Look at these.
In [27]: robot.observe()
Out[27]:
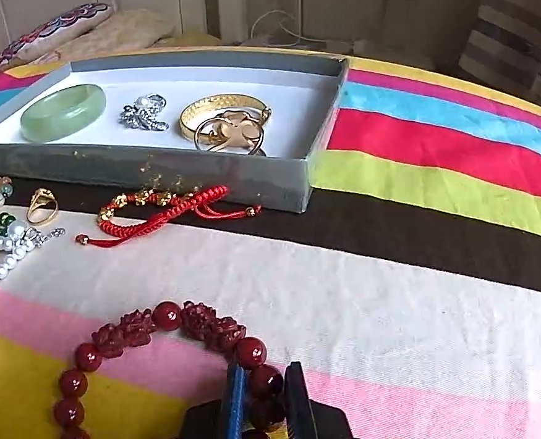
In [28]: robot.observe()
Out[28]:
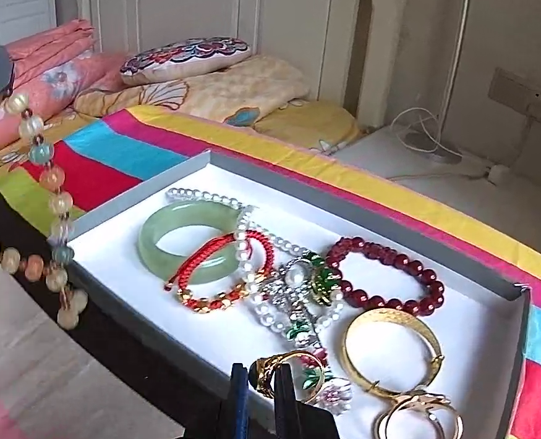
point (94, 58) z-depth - 112 centimetres
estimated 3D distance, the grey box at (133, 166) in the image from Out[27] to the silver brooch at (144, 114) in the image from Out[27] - 9 centimetres
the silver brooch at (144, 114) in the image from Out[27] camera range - 27 centimetres
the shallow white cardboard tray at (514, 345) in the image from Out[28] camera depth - 19 centimetres
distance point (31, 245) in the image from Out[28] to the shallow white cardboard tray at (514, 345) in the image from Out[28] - 36 centimetres
